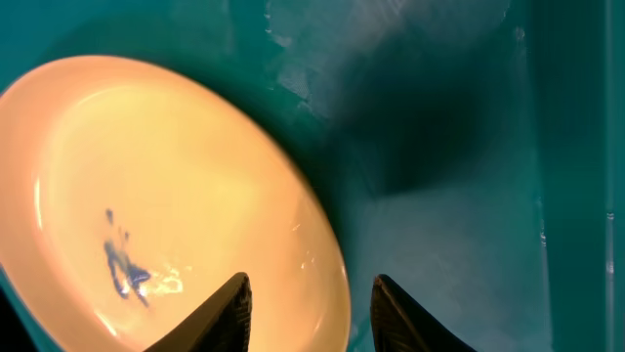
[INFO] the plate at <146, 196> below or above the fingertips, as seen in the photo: Above
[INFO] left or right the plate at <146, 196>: Left
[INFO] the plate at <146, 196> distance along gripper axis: 0.061m
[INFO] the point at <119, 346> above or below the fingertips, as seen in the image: Below
